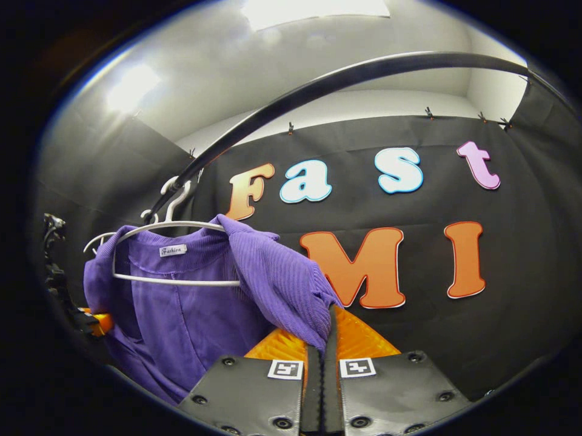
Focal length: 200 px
(1) Along the viewing direction, how far away is the point at (283, 167)?
Solution: Estimated at 98.5 cm.
(2) What's the camera's distance to the point at (373, 214)?
Solution: Its depth is about 71.3 cm.
(3) How far apart are the point at (373, 214) and the point at (332, 261) in real space, point to point?
Solution: My estimate is 26.6 cm.
(4) Checking: how far is the point at (433, 134) from my camera right now?
Solution: 71.1 cm.
(5) the depth at the point at (256, 172)?
Solution: Roughly 103.5 cm from the viewpoint.
(6) I'm wondering how far the point at (433, 134) is from the point at (414, 227).
Solution: Looks like 59.8 cm.
(7) Of the point at (186, 145) and the point at (414, 227), which lies nearer to the camera?
Solution: Should be the point at (414, 227).
(8) Depth reading at the point at (332, 261)?
Solution: Around 71.0 cm.
